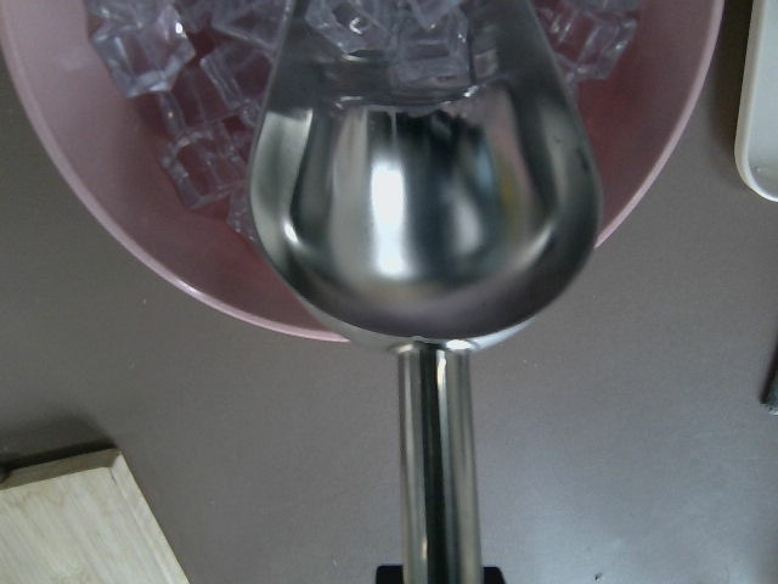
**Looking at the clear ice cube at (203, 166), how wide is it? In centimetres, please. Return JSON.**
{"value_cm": 2.6}

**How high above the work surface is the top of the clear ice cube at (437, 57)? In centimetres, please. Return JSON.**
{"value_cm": 11.5}

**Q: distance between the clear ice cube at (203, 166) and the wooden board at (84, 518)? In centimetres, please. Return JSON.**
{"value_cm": 22.0}

